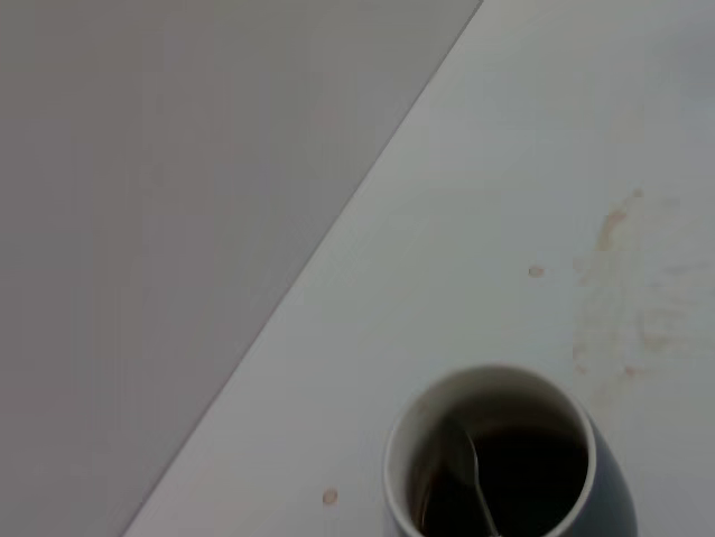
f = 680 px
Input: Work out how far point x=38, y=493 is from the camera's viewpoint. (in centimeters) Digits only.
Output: 35.7
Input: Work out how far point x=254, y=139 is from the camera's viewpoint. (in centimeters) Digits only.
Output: 43.8
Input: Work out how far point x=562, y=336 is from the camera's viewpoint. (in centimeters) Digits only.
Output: 37.7
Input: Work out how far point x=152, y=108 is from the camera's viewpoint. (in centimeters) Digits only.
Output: 37.2
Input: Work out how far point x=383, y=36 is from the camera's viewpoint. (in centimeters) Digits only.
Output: 53.1
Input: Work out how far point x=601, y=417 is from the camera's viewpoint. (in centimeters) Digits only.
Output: 33.9
